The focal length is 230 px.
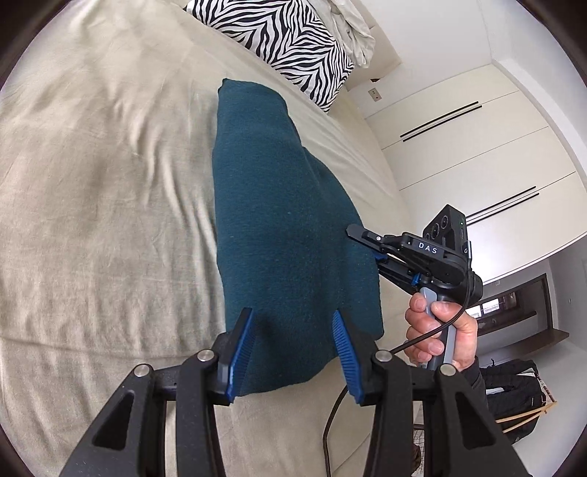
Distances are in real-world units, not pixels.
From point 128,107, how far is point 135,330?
0.186 m

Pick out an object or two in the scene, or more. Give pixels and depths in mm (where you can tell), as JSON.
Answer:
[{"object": "teal fleece garment", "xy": [290, 235], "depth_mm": 157}, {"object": "beige bed", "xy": [103, 191]}]

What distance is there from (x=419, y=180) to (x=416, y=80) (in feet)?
3.710

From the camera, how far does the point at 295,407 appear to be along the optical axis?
6.27 inches

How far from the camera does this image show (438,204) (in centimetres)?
157.2

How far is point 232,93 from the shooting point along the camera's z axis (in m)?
0.194

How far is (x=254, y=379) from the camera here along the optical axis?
0.127 meters

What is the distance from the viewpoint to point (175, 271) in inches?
5.37

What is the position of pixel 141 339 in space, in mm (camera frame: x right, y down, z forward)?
(-88, 50, 102)

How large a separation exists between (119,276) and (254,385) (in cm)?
10.8

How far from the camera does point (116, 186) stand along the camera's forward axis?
114 millimetres

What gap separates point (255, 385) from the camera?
0.127 m

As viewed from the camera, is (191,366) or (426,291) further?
(426,291)

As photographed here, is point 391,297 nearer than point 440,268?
No

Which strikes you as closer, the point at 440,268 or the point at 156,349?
the point at 156,349

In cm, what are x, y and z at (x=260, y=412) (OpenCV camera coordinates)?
(-2.5, 11.7, 13.5)

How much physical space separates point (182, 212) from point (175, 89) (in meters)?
0.158

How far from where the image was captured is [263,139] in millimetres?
172
